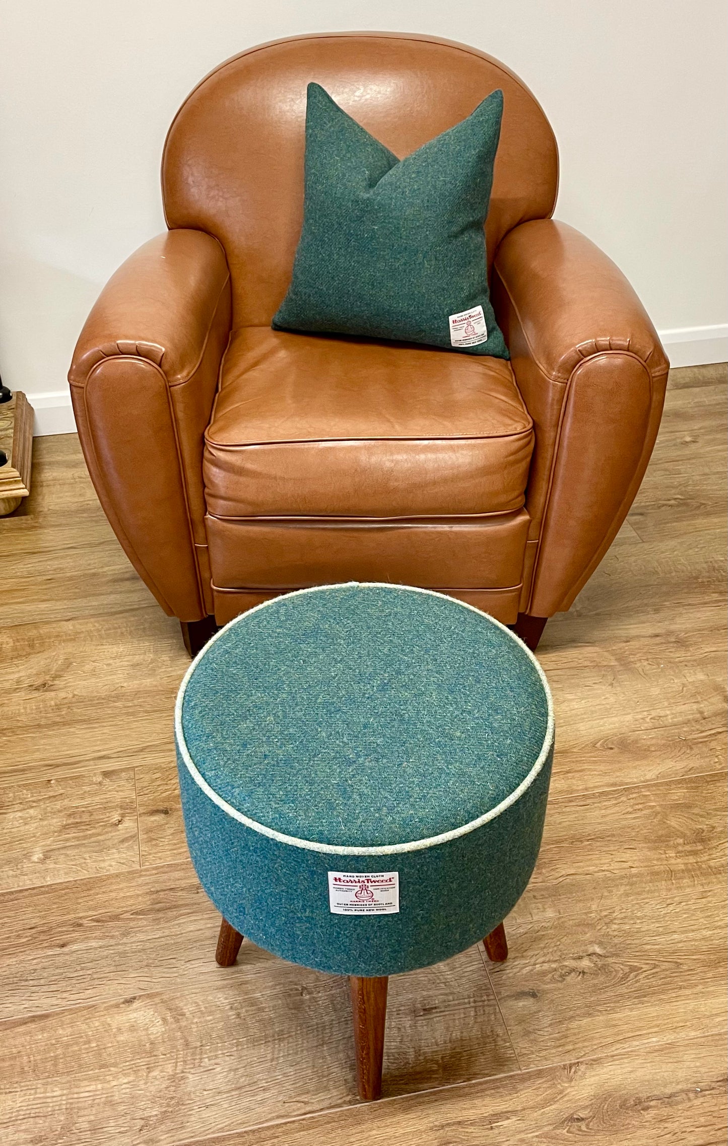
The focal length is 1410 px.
### How far is the armchair seat cushion at (362,430) from where the picture was taken?
a: 2.2 m
b: 4.6 m
a

### How far is the tan leather armchair at (353,413) from where the picture was taken?
a: 2.2 m
b: 3.5 m
a

### How far is the armchair armrest at (578,398) from where the picture was taken?
a: 2.2 m
b: 0.2 m
c: 0.5 m
d: 1.0 m
a

### How far is the armchair backrest from where the picture was taken?
a: 2.5 m
b: 3.6 m
a

